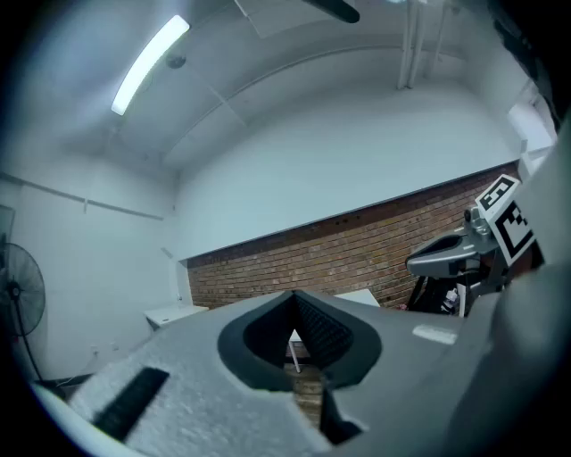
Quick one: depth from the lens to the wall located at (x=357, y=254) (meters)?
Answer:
1.072
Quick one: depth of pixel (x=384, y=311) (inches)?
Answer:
2.5
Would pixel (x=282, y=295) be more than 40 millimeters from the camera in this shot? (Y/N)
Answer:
Y
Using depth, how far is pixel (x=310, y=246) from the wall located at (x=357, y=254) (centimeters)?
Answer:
42.6
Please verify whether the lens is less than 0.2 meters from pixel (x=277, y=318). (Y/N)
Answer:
Y
